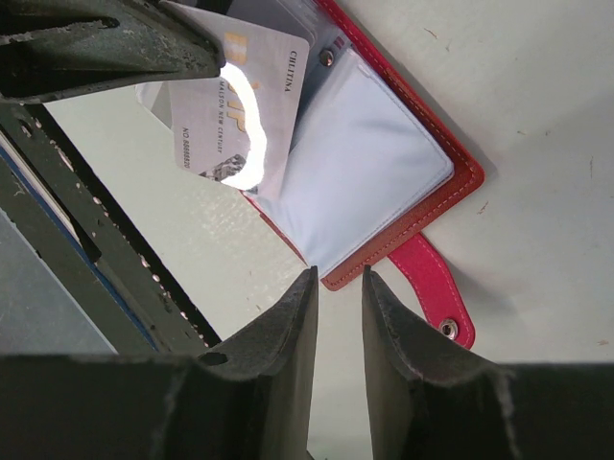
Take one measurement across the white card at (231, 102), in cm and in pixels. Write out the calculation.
True span ~ 5.5 cm
Edge pixels: (170, 88), (294, 117)
Span in pixels = sqrt((294 - 170)**2 + (117 - 88)**2) = 127 px
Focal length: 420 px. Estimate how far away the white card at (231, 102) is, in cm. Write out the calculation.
Depth = focal length * true span / span in pixels = 420 * 5.5 / 127 = 18.2 cm
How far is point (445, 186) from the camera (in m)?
0.166
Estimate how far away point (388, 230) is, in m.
0.186
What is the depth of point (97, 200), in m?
0.286
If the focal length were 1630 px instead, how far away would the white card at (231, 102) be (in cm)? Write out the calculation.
Depth = focal length * true span / span in pixels = 1630 * 5.5 / 127 = 70.6 cm
